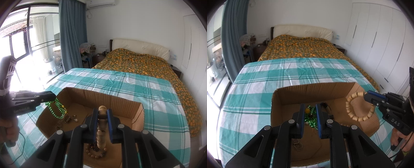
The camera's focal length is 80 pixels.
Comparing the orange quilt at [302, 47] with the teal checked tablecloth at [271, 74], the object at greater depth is the orange quilt.
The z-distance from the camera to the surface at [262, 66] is eighteen inches.
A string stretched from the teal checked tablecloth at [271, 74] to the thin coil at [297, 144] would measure fourteen inches.
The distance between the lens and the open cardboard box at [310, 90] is ten inches.
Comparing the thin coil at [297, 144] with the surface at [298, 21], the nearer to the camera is the thin coil at [297, 144].
